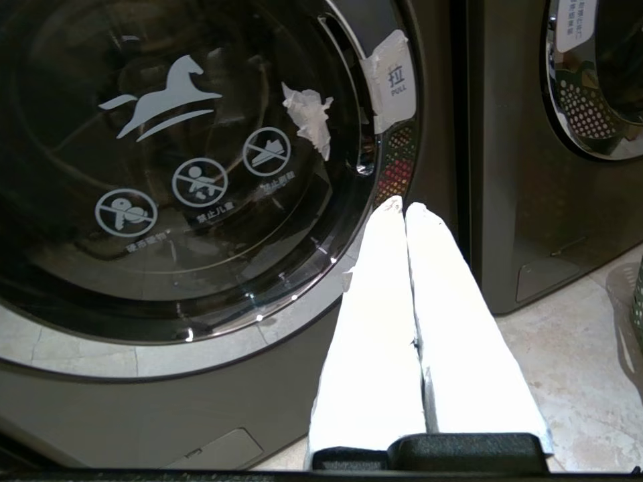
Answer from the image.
Q: Give me the range from the camera to the point at (181, 266). Roughly is fine. Spell it out.
A: fifty-two centimetres
Q: Roughly how much farther back than the point at (231, 216) is the point at (518, 337)? Roughly is fine. Spell it out.
A: thirty-six centimetres
Q: Estimate the distance that separates the point at (231, 216) and the point at (181, 266). Roughly is fine. Spell it out.
A: eight centimetres
Q: Work out how far the point at (316, 69) is from the point at (115, 220). Roughly is fine. Spell it out.
A: twenty-six centimetres
Q: What's the distance to the point at (115, 220) from the camera position? Roughly is fine. Spell it out.
A: forty-six centimetres
Q: What's the spatial distance between the point at (518, 337) and the point at (173, 88)? Roughly is fine. Spell it out.
A: seventy-nine centimetres
Q: camera to the point at (316, 69) distance pls
Roughly is fine. Spell it out.
A: forty-six centimetres
